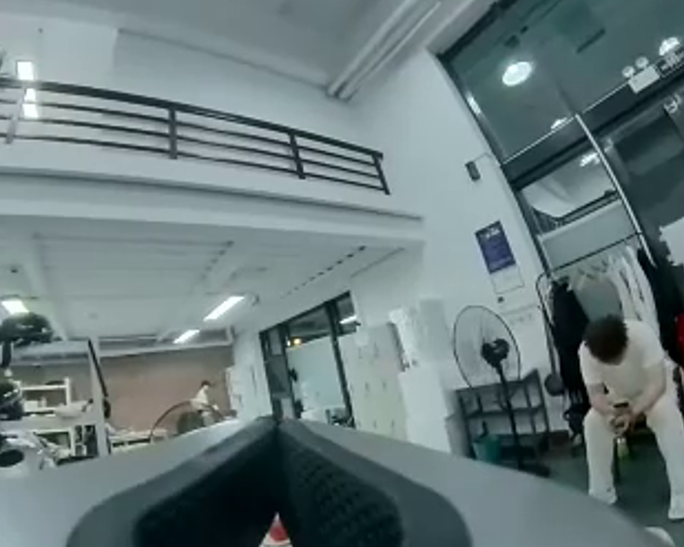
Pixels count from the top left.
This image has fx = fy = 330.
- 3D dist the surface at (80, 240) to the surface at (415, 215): 3.61 m
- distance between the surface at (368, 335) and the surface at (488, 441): 1.82 m
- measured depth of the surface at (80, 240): 2.44 m
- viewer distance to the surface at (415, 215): 4.03 m
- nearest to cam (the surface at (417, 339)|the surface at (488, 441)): the surface at (488, 441)
